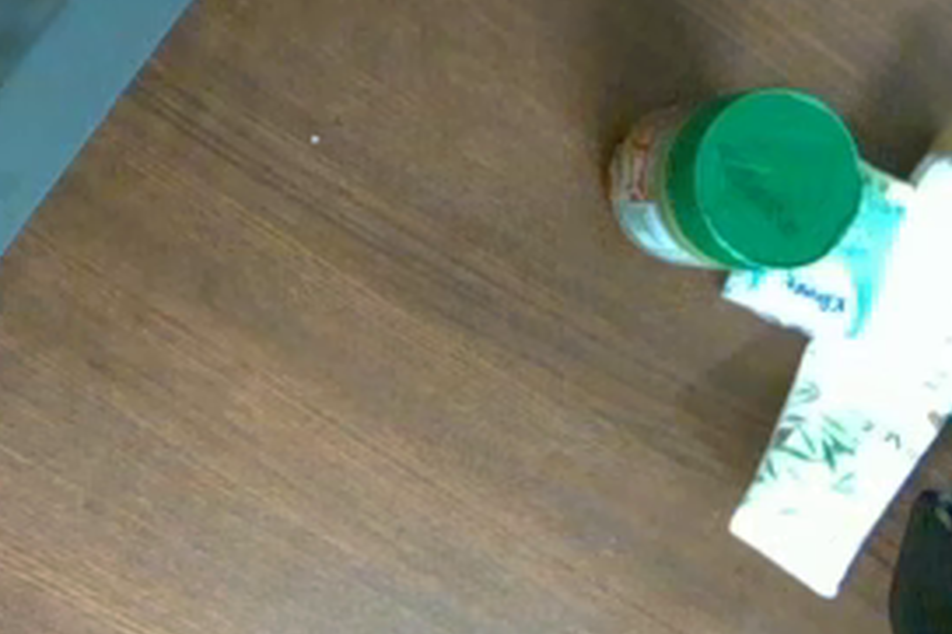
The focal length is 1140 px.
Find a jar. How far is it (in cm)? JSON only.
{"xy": [733, 169], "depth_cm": 40.5}
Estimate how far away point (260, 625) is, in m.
0.45
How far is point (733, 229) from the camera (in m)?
0.41
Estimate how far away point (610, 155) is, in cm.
48.6
